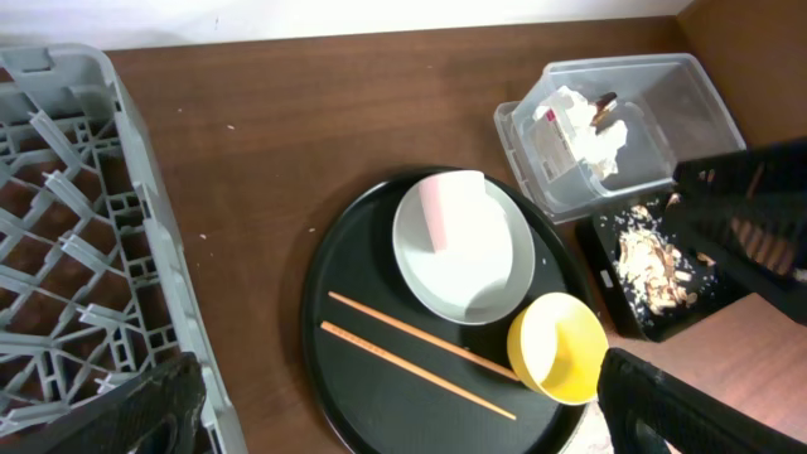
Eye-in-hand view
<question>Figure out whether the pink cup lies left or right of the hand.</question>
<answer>Right</answer>
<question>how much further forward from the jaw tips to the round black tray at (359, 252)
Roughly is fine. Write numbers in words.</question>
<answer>Three hundred thirty millimetres</answer>
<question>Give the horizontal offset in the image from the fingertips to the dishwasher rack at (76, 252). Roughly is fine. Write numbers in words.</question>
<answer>Left by two hundred forty-nine millimetres</answer>
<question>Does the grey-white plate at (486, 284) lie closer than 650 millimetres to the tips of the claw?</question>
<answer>Yes</answer>
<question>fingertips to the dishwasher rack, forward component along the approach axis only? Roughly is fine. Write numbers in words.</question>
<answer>One hundred ninety-seven millimetres</answer>
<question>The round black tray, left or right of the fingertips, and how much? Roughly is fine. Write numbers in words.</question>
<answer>Left by fifty millimetres</answer>
